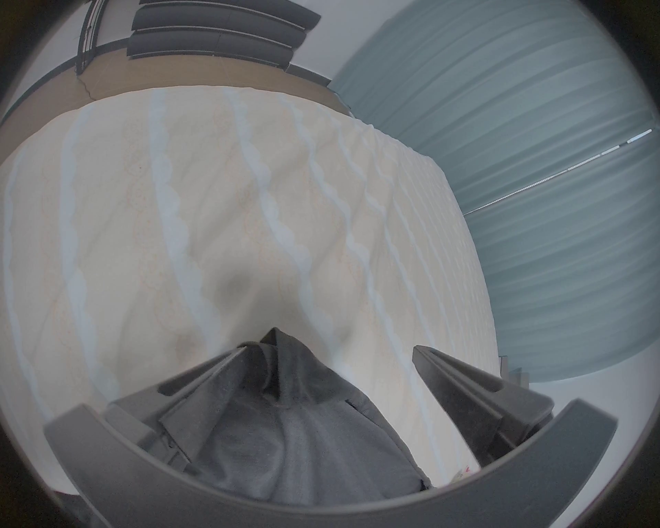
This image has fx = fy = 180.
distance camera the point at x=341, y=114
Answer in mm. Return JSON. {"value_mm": 263}
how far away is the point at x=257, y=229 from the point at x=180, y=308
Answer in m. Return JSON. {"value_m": 0.073}
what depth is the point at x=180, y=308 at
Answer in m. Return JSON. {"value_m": 0.083}
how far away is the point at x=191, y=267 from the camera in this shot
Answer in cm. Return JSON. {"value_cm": 9.2}
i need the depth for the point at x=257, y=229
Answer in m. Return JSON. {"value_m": 0.125}
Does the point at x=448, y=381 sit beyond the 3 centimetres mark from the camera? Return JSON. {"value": true}
